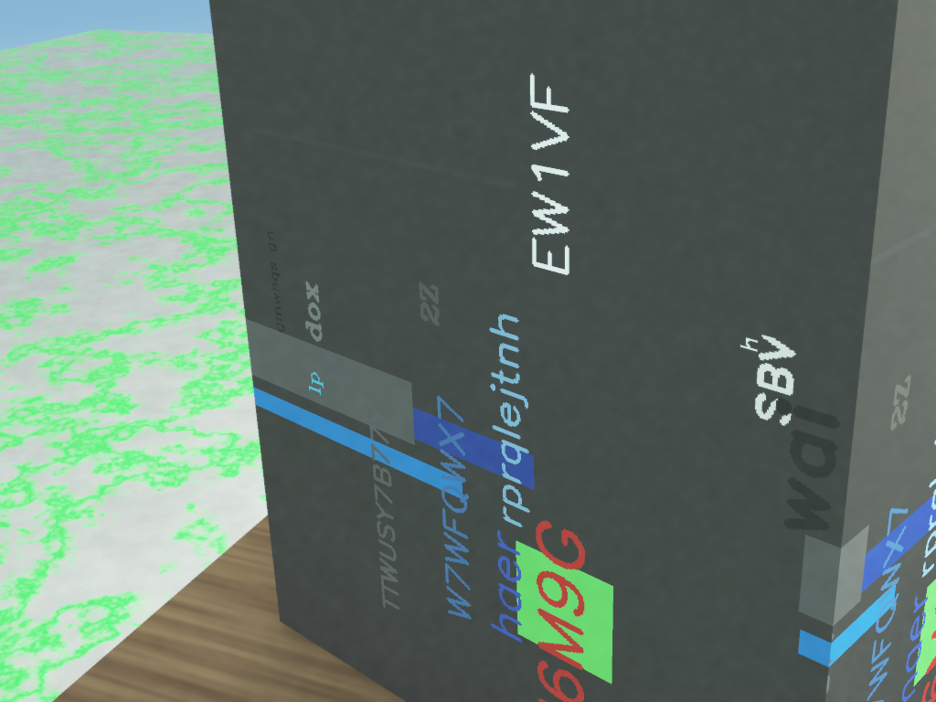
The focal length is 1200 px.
Question: Distance of point (251,671) from the lens in cm? A rough figure will do. Return JSON.
Answer: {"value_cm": 33}

Question: depth from camera for point (684,159)
Answer in cm. A rough figure will do. Return JSON.
Answer: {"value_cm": 20}

Question: Find the depth of point (535,204). Answer in cm. A rough figure will do. Return JSON.
Answer: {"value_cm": 23}

Question: Depth estimate for point (660,277), please. Answer in cm. A rough figure will do. Return JSON.
Answer: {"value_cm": 21}

